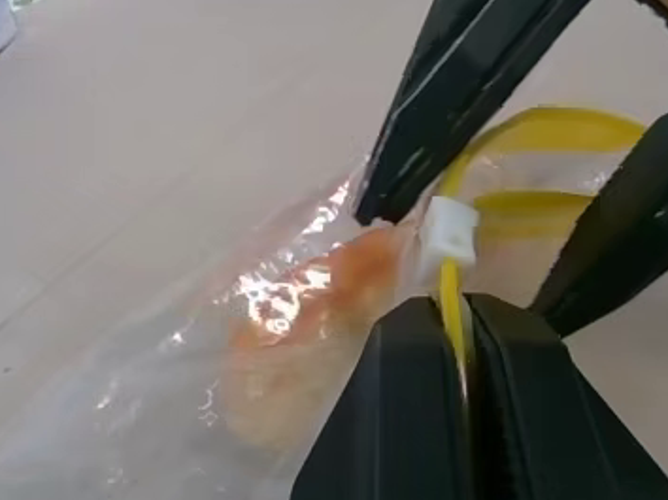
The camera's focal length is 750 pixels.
distance from camera to the spot at (667,257)?
~0.113 m
Report the point-to-point distance between the spot at (665,238) and the spot at (200,231).
~0.206 m
Find the depth of the spot at (665,238).
~0.111 m
Now find how far the spot at (504,76) is from the spot at (667,257).
~0.038 m
How do the spot at (176,446) and the spot at (106,223) compare, which is closer to the camera?
the spot at (176,446)
